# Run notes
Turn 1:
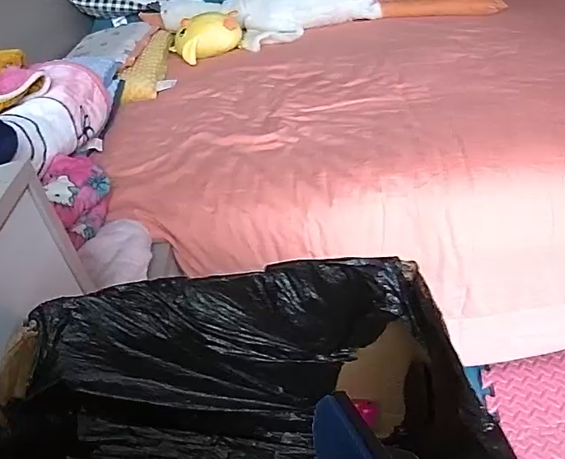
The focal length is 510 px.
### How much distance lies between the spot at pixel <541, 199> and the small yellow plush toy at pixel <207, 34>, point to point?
I get 1.012 metres.

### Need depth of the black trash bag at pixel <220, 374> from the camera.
Estimated at 0.408 metres.

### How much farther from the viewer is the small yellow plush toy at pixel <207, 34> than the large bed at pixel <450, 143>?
Approximately 0.518 metres.

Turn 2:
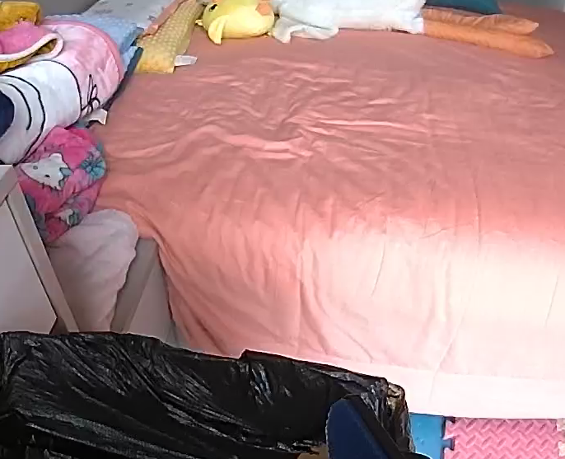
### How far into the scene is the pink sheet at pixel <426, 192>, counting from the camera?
It's roughly 0.829 metres from the lens.

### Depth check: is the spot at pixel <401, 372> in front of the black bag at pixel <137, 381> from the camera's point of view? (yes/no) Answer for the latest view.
No

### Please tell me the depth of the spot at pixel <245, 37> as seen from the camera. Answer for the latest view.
About 1.347 metres from the camera.

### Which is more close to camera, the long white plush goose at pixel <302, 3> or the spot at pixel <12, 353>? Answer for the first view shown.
The spot at pixel <12, 353>, by the look of it.

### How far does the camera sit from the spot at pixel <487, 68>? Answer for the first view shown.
That's 1.077 metres.

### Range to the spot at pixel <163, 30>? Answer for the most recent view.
I'd say 1.288 metres.

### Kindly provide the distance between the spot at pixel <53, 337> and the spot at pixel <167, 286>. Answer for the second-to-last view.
Somewhere around 0.106 metres.

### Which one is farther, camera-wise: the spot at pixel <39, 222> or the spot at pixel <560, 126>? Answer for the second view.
Looks like the spot at pixel <560, 126>.

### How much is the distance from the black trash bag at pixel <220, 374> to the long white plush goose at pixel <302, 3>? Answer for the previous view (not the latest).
Roughly 1.309 metres.

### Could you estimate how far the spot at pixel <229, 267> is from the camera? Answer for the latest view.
Roughly 0.790 metres.

